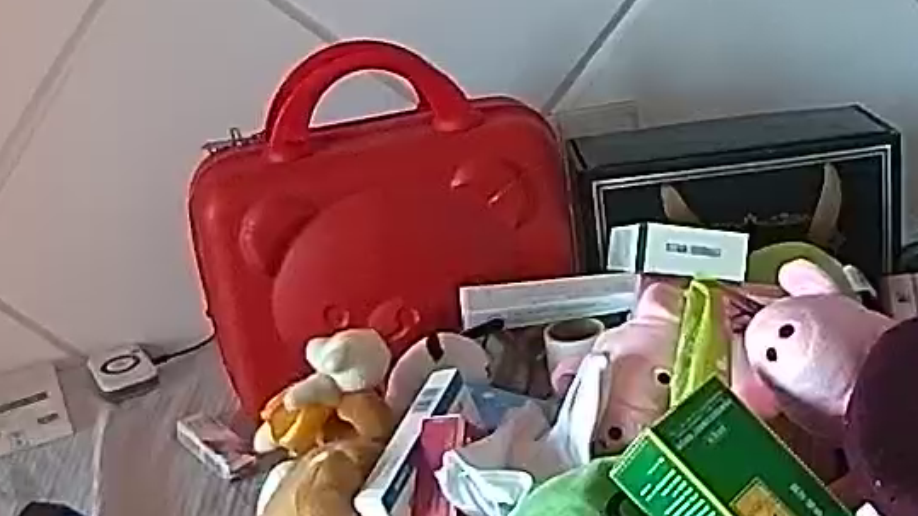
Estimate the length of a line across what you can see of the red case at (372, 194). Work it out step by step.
Actual size ≈ 30.0 cm
Endpoints: (195, 272), (549, 118)
Size in the image = √((549 − 195)² + (272 − 118)²) = 386 px
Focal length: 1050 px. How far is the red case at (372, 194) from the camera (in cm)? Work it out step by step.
Distance = focal length × actual size / size in the image = 1050 × 30.0 / 386 = 81.6 cm
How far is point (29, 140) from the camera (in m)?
0.948
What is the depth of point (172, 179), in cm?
99.0
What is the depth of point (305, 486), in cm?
53.5
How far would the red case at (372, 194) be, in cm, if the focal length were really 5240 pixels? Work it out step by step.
Distance = focal length × actual size / size in the image = 5240 × 30.0 / 386 = 407.3 cm
